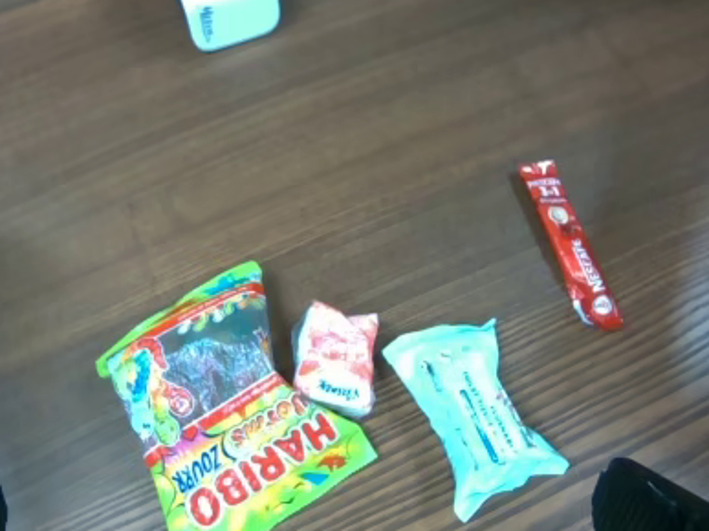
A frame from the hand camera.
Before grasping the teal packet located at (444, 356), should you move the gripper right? Yep.
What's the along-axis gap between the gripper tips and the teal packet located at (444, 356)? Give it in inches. 10.6 in from the fingertips.
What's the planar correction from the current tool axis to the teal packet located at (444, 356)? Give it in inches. It's 3.8 in right and 5.9 in down in the gripper's frame.
